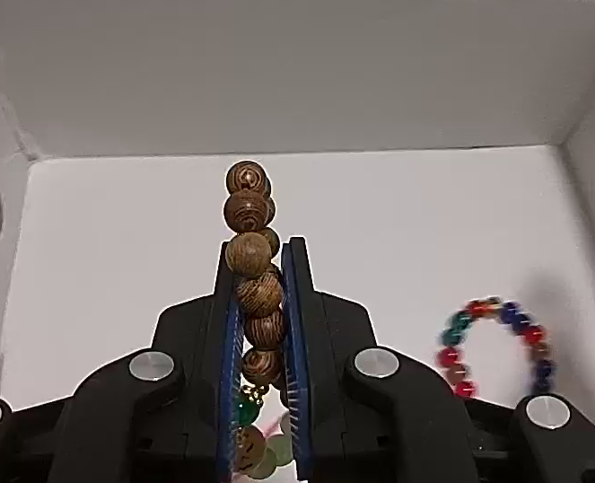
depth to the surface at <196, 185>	0.290 metres.
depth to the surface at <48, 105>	0.247 metres.
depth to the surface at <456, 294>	0.275 metres.
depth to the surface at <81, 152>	0.283 metres.
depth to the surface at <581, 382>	0.257 metres.
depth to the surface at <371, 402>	0.076 metres.
